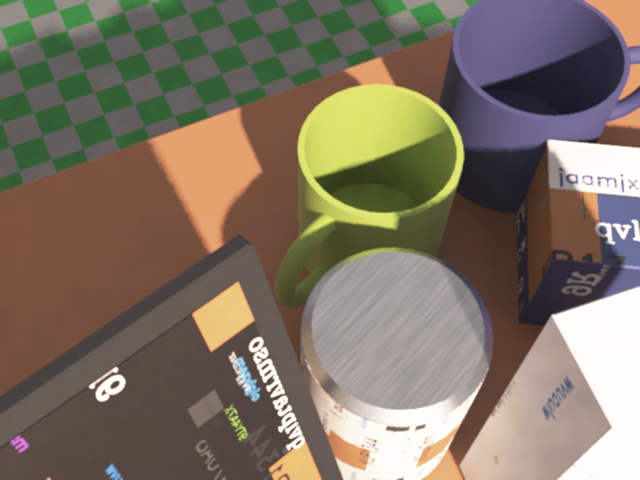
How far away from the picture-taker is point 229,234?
46.2 cm

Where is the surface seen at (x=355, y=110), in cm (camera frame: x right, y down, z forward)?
(1.8, -6.5, 41.6)

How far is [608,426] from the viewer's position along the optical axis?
0.769 ft

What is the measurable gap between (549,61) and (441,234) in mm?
139

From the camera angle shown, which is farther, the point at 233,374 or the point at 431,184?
the point at 431,184

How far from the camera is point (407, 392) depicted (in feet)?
0.993

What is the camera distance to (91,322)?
1.424 feet

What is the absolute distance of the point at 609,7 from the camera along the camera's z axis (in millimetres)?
555

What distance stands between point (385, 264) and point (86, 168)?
22.9 cm

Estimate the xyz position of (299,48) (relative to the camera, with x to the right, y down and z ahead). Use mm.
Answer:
(-41, -382, 1653)

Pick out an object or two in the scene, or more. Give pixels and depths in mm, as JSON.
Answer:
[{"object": "mug", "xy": [369, 173], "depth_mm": 467}]

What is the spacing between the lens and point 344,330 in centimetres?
31.4

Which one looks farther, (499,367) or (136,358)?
(499,367)

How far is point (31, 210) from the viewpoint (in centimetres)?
46.8

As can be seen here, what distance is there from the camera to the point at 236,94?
62.67 inches

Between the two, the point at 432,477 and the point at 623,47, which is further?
the point at 623,47

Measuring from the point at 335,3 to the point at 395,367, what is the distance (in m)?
1.509

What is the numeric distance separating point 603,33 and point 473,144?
0.297ft
